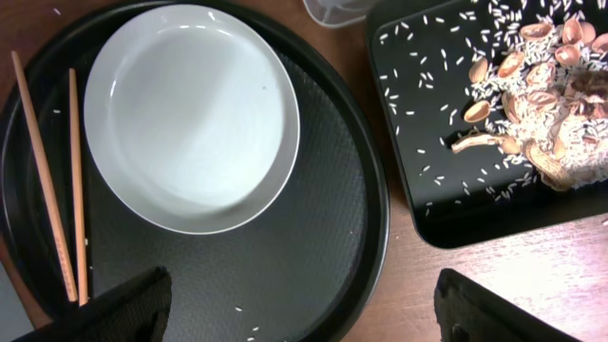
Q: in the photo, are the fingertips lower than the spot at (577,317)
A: No.
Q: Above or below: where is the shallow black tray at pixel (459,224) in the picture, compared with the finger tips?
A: Above.
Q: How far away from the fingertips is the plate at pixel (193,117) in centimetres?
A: 21.7 centimetres.
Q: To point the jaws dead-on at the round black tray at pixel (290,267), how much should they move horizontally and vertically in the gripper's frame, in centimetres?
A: Left: 1.1 centimetres, then down: 13.0 centimetres.
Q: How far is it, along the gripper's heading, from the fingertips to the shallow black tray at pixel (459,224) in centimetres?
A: 14.3 centimetres.
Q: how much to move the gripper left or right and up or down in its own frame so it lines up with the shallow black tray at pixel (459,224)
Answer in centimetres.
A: Right: 13.1 centimetres, then down: 7.6 centimetres.
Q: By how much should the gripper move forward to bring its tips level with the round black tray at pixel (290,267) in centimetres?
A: 15.2 centimetres.
